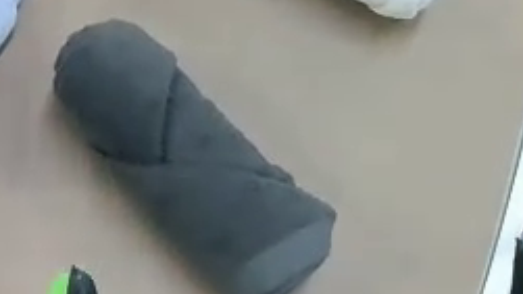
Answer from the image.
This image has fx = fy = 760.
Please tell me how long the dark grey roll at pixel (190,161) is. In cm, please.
20.8 cm.

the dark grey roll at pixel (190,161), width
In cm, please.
7.3 cm.

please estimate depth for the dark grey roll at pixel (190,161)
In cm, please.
43.9 cm.

